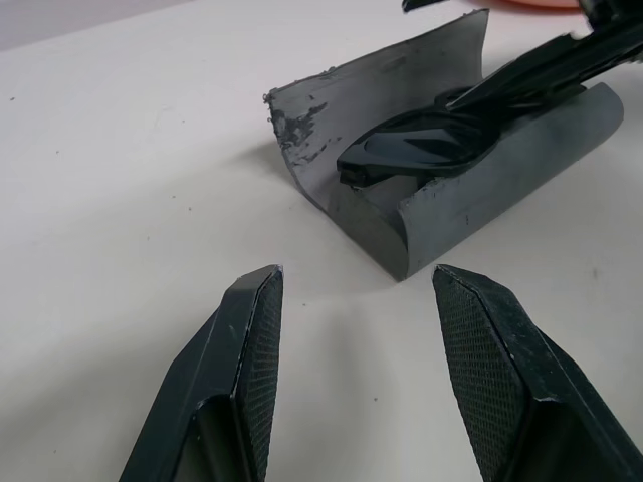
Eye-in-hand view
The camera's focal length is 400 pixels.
Work out how far the black sunglasses at pixel [442, 137] is from the camera's viewpoint. (Unit: m) Tell me briefly.
About 0.162 metres.
Can you tell how far point [447, 147] is from the camera? (Unit: m) Tell me briefly.
Roughly 0.158 metres.
What's the camera's distance to point [539, 165]? (Unit: m) Tell me briefly.
0.185 metres or so.
i need the depth for point [418, 183]
(Unit: m) Tell me briefly.
The depth is 0.165 metres.
Of point [305, 86] and point [207, 213], which sits deeper in the scene? Tell me briefly.
Point [207, 213], it's more distant.
is the camera less than 0.09 metres away from point [367, 175]
No.
Can you tell how far point [379, 146] is from the camera? (Unit: m) Tell me briefly.
About 0.161 metres.
need distance the black sunglasses at pixel [442, 137] to point [447, 147]
(Unit: m) Tell me briefly.
Best guess: 0.007 metres.
